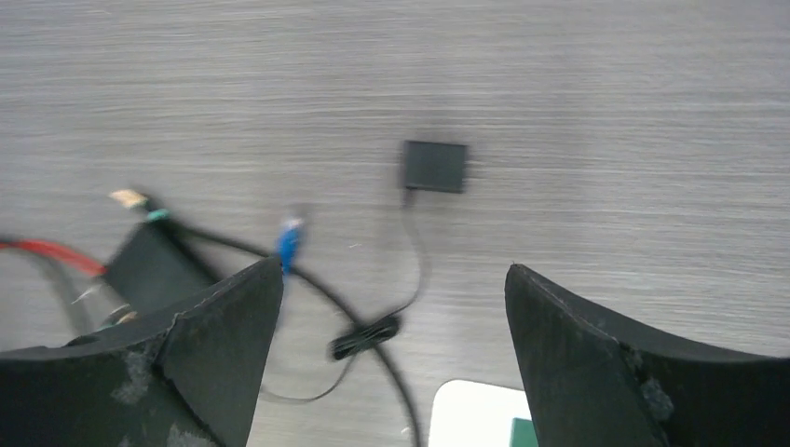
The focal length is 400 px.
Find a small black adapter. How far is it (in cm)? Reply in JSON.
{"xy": [433, 165], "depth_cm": 28.9}
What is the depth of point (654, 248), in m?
0.293
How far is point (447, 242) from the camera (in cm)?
31.4
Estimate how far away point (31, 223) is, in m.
0.367
